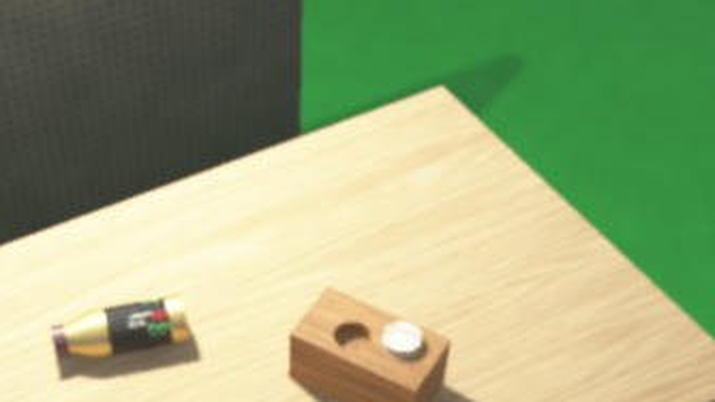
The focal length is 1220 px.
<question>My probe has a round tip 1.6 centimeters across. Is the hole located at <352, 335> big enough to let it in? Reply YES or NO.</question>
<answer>YES</answer>
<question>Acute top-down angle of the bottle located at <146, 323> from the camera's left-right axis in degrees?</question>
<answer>17</answer>
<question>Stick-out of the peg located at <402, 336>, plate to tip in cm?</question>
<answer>0.9</answer>
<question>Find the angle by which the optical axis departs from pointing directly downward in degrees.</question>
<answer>48</answer>
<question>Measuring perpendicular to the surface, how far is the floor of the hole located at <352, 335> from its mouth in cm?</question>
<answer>1.5</answer>
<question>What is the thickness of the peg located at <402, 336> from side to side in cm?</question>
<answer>3.3</answer>
